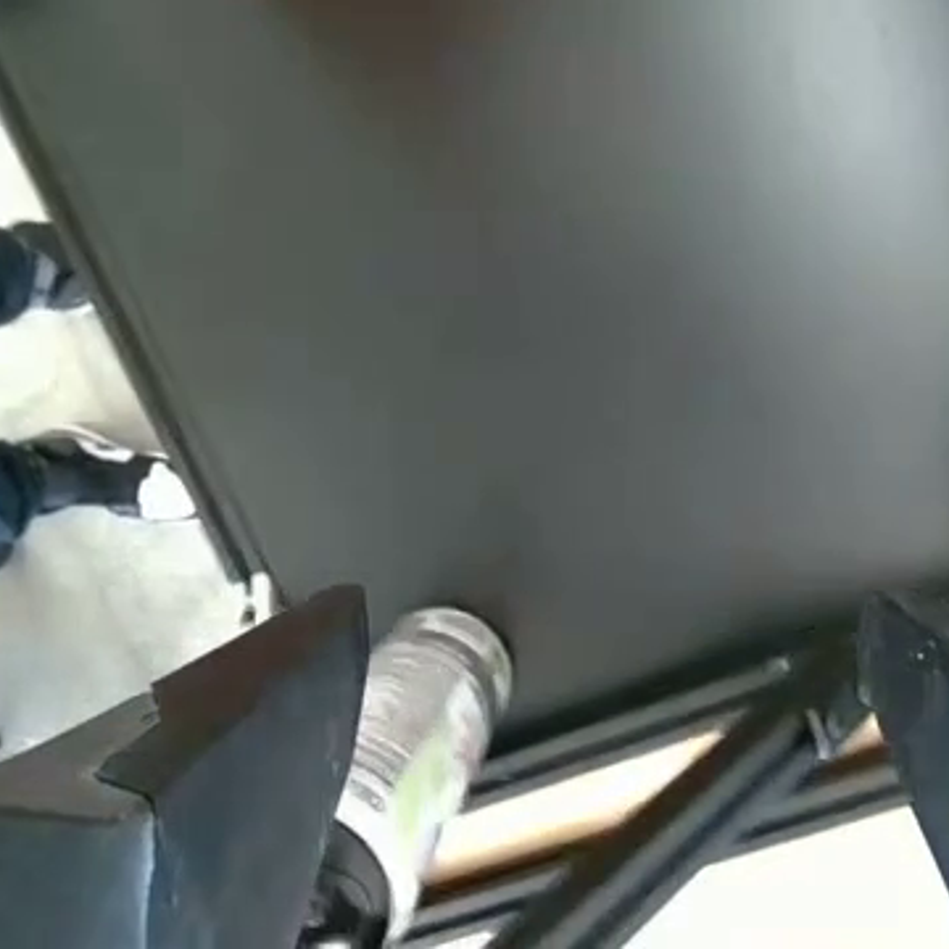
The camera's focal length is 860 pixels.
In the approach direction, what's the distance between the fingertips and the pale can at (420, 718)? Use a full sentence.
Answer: For the fingertips to be even with the pale can at (420, 718), the arm must advance 134 millimeters.
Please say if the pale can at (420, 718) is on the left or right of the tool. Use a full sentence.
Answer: In the photo, the pale can at (420, 718) is found to the left of the gripper.
